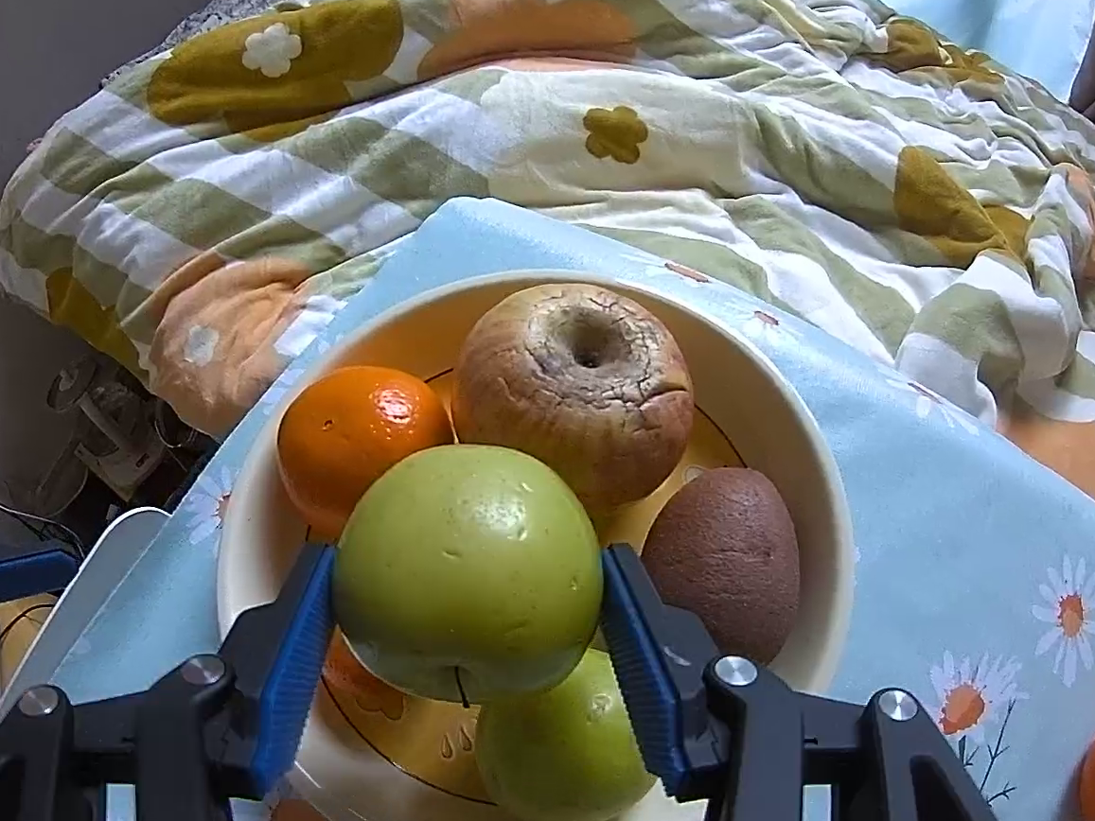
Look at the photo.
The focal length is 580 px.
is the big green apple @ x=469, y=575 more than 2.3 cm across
Yes
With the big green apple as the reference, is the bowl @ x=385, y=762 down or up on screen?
Down
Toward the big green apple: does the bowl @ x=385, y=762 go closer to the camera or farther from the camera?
Closer
